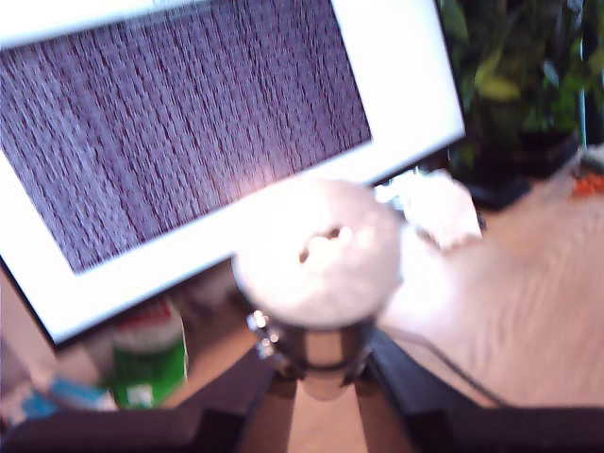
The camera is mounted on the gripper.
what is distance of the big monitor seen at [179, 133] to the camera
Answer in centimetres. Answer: 39.3 centimetres or so.
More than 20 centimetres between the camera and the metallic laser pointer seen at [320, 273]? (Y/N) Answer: N
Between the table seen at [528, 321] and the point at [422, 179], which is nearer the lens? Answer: Pretty sure it's the table seen at [528, 321].
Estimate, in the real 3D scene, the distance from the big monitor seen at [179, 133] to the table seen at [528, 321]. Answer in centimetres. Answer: roughly 36.9 centimetres
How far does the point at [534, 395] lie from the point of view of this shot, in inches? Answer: I'd estimate 13.1 inches.
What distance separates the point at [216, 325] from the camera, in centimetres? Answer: About 53.8 centimetres.
